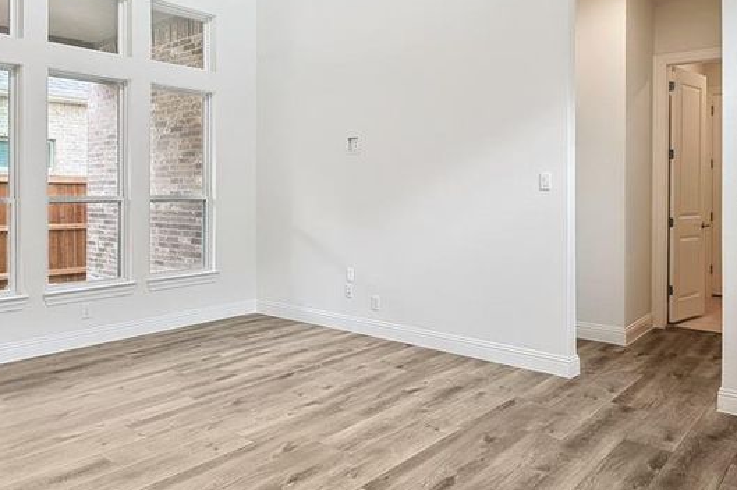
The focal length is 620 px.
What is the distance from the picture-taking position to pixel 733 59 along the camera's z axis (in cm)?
360

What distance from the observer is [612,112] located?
5.40 meters

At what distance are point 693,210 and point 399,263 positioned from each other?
3.24m

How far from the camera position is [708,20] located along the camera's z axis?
18.4 ft

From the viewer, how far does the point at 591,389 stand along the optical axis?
13.6 feet

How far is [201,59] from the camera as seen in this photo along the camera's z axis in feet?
18.8

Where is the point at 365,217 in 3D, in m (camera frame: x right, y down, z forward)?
(-0.04, -0.25, 5.41)

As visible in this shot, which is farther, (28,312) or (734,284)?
(28,312)

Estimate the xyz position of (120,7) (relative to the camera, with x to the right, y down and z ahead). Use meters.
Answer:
(-2.13, -2.03, 5.00)

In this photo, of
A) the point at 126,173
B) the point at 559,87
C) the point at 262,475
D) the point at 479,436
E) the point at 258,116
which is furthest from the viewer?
the point at 258,116

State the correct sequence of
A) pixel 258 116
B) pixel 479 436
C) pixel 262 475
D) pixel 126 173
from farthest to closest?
pixel 258 116
pixel 126 173
pixel 479 436
pixel 262 475

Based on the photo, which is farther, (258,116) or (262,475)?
(258,116)

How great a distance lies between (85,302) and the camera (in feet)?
16.0

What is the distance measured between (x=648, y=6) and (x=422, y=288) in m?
3.35

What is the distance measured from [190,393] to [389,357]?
1.58 meters

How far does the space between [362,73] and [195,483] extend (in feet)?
12.2

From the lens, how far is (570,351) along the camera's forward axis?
438 centimetres

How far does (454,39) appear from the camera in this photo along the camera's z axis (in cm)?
474

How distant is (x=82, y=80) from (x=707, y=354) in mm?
5403

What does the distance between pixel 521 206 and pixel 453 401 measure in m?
1.49

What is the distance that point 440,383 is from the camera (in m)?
4.17

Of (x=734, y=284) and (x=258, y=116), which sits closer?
(x=734, y=284)

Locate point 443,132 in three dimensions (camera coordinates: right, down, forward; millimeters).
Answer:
(572, -885, 4851)
